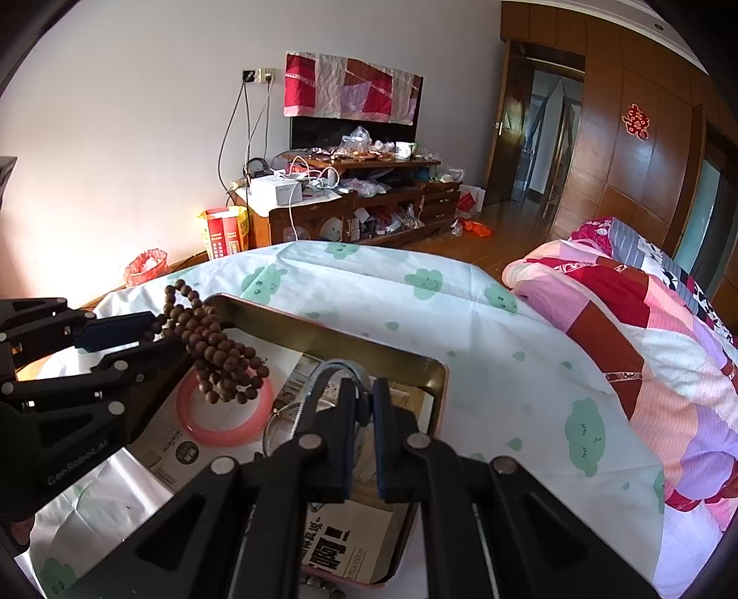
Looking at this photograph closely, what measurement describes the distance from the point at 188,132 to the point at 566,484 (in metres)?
1.589

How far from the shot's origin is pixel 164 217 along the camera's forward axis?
1109 mm

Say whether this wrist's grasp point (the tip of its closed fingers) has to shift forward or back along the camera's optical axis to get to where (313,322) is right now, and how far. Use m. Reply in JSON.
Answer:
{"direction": "forward", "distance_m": 0.074}

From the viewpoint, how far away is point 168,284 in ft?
0.936

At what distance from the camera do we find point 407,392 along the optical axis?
20.9 cm

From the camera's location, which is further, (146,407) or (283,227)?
(283,227)

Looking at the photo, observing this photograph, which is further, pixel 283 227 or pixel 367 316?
pixel 283 227

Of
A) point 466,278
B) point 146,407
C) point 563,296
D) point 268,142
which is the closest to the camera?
point 146,407

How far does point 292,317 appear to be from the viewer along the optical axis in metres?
0.208

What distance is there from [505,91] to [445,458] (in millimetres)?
3312

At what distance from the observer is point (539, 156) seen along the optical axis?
3433 mm

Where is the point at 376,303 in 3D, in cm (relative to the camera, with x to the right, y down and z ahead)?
(1.7, -1.0, 28.8)

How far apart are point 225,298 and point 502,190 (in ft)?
11.987

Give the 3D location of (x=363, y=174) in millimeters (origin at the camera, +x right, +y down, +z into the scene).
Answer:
(19, -759, 1411)

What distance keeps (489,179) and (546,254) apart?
2359 millimetres

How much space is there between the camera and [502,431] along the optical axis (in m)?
0.184

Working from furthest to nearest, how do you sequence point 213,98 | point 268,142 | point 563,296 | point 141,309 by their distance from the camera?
point 268,142 → point 213,98 → point 563,296 → point 141,309

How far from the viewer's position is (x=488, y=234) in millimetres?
2059

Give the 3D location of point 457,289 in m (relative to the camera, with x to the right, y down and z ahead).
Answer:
(0.114, -0.029, 0.315)

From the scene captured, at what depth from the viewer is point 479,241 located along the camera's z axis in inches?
77.69

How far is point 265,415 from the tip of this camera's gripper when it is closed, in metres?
0.095

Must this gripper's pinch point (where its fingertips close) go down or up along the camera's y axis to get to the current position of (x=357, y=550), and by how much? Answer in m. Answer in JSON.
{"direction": "down", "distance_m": 0.097}

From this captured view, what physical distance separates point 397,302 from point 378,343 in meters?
0.105

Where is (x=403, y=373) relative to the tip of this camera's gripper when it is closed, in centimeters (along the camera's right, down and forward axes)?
(3.1, 0.8, 7.6)

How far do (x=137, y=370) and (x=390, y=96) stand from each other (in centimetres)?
180.9

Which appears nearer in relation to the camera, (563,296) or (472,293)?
(472,293)

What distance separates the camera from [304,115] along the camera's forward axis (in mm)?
1097
